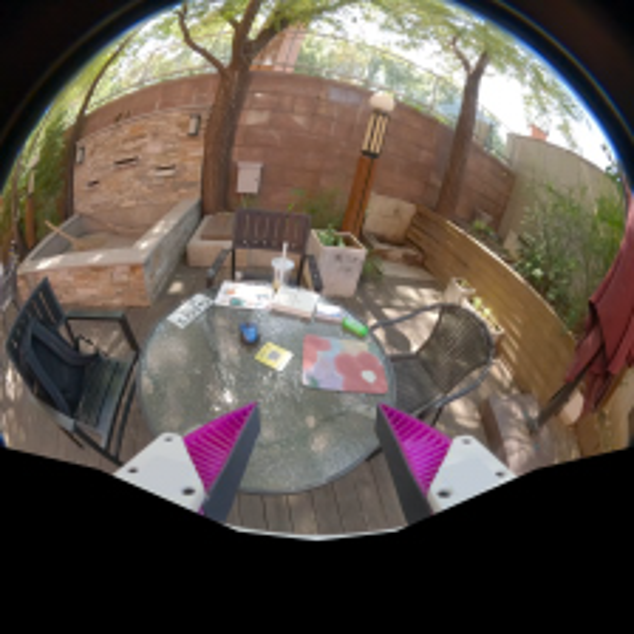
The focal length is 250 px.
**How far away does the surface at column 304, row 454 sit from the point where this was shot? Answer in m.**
0.495 m.

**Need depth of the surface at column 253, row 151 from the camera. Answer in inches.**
110.0 in.

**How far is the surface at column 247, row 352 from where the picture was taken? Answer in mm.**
703 mm.

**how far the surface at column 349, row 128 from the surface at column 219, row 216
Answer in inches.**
87.4 in.

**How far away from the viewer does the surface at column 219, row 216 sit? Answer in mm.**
2807 mm.

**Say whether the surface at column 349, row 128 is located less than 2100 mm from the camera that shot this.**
Nope.

